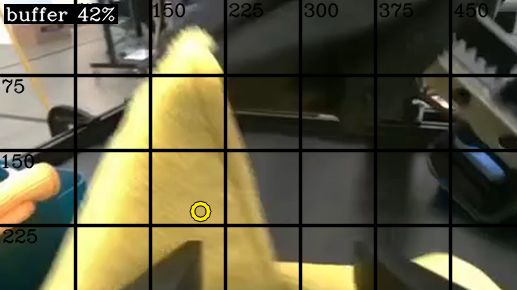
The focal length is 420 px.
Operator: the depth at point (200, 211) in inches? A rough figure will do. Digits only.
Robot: 4
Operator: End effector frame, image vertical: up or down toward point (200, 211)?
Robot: up
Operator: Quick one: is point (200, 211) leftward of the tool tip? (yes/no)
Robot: Yes
